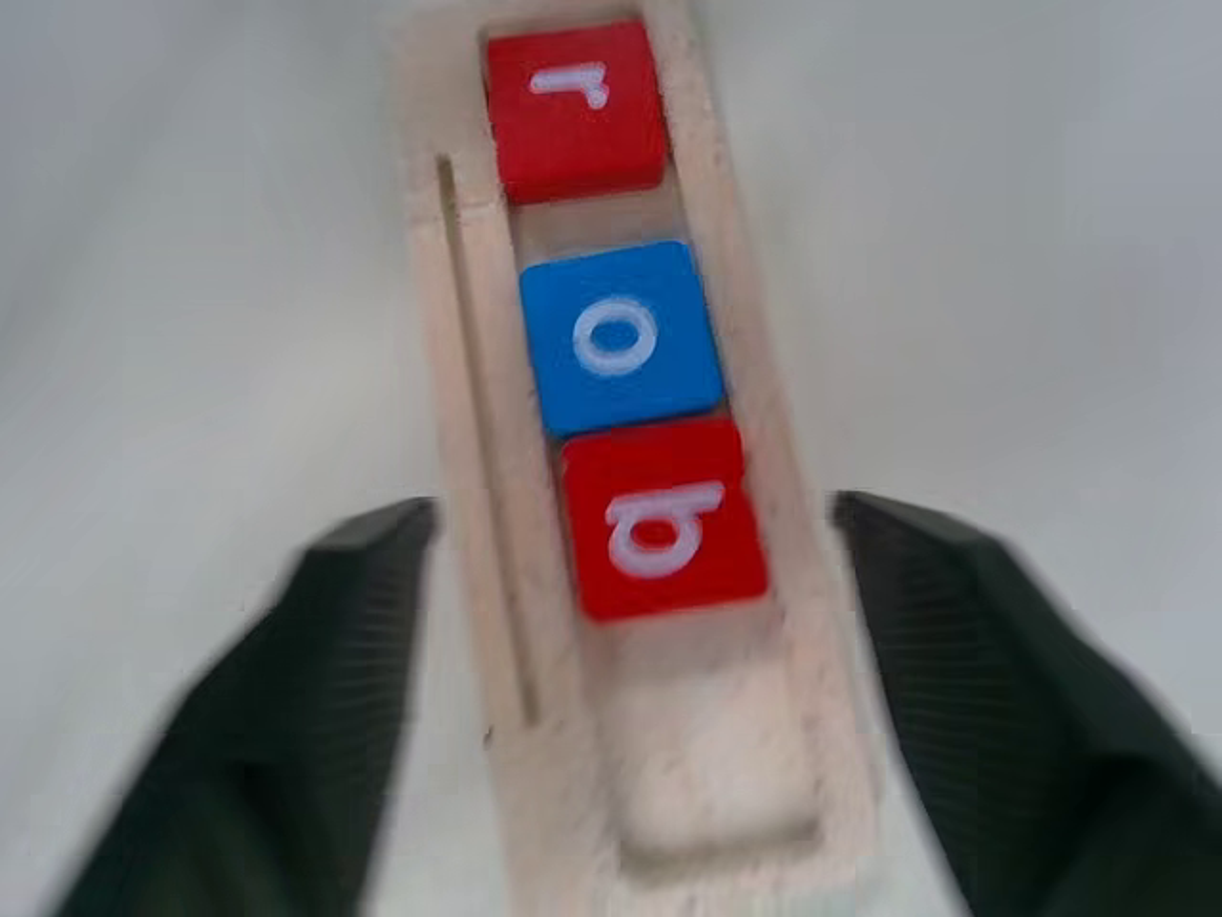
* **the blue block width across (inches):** 1
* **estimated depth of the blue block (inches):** 5
